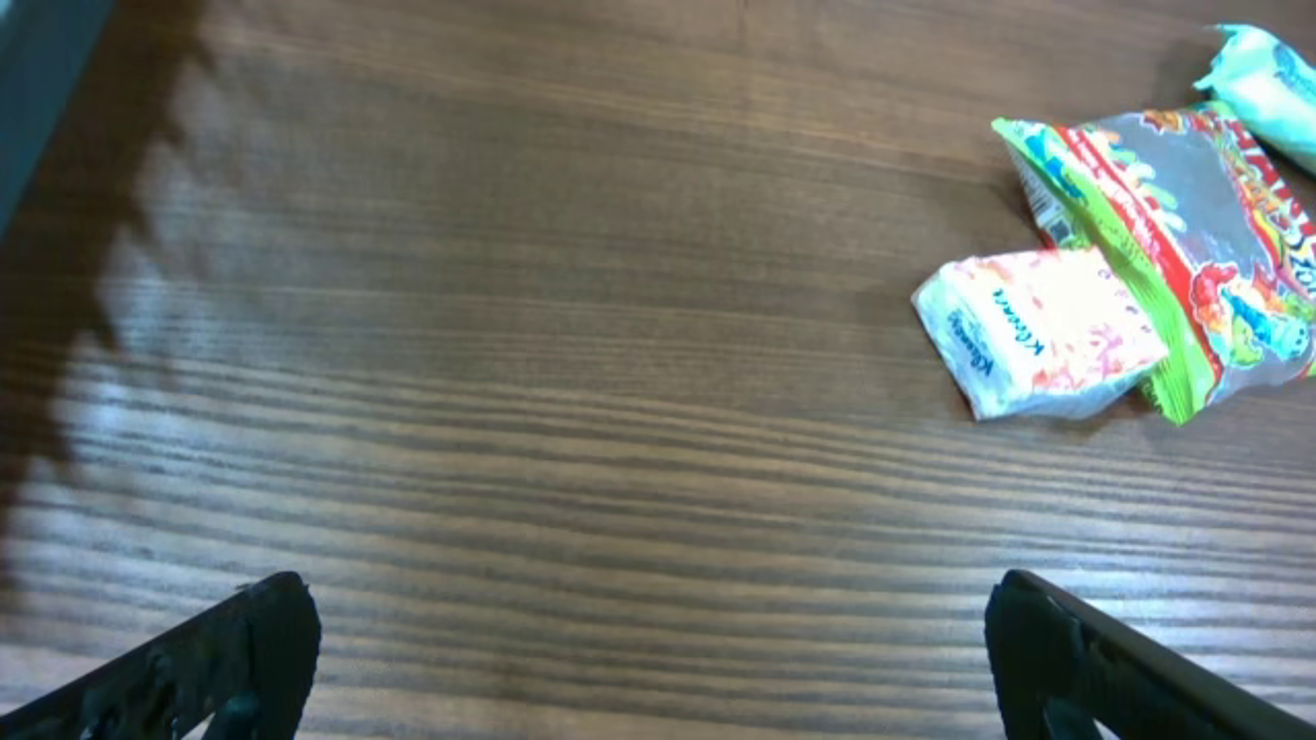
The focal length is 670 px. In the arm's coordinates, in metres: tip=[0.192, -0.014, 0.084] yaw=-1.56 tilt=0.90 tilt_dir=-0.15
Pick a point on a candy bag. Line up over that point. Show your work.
Candy bag: at (1154, 183)
Where the gripper would land: (584, 641)
Gap right in the image ≈ 0.206 m
Gap up in the image ≈ 0.164 m
Image right, in the arm's axes = (cos(yaw), sin(yaw)) = (cos(-1.56), sin(-1.56)) = (0.011, -1.000)
Image up, in the arm's axes = (-sin(yaw), cos(yaw)) = (1.000, 0.011)
Move = gap right · image right + gap up · image up = 0.206 · (0.011, -1.000) + 0.164 · (1.000, 0.011) = (0.166, -0.204) m
Target = tip + move = (0.192, -0.014) + (0.166, -0.204) = (0.358, -0.218) m
Distance to move = √(0.166² + (-0.204)²) = 0.263 m
Lined up before moving (within 0.02 m)? 0.263 ≥ 0.02, so no
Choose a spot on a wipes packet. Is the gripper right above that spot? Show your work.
Wipes packet: at (1263, 79)
Where the gripper would land: (584, 641)
Gap right in the image ≈ 0.320 m
Gap up in the image ≈ 0.263 m
Image right, in the arm's axes = (cos(yaw), sin(yaw)) = (cos(-1.56), sin(-1.56)) = (0.011, -1.000)
Image up, in the arm's axes = (-sin(yaw), cos(yaw)) = (1.000, 0.011)
Move = gap right · image right + gap up · image up = 0.320 · (0.011, -1.000) + 0.263 · (1.000, 0.011) = (0.267, -0.317) m
Target = tip + move = (0.192, -0.014) + (0.267, -0.317) = (0.459, -0.331) m
Distance to move = √(0.267² + (-0.317)²) = 0.414 m
Lined up (within 0.02 m)? 0.414 ≥ 0.02, so no
